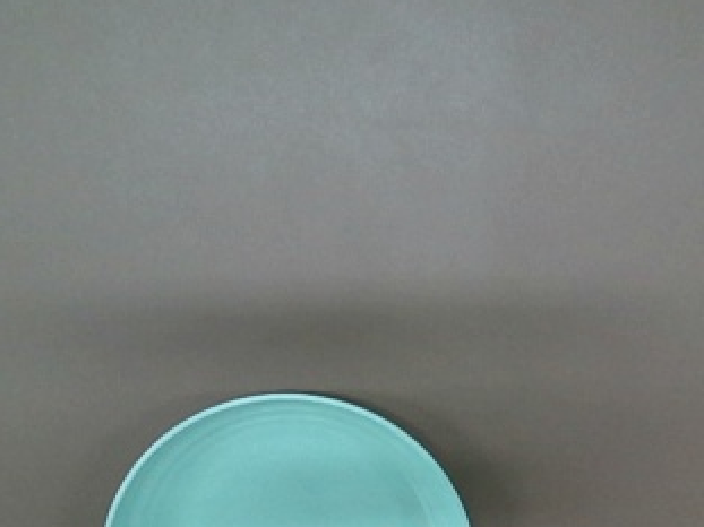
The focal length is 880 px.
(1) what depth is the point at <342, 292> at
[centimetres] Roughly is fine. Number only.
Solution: 47
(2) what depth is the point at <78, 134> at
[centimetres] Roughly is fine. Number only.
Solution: 46
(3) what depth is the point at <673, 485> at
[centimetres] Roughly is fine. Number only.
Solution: 47
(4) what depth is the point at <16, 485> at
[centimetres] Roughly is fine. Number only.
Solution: 48
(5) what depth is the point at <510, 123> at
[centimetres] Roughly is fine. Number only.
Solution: 46
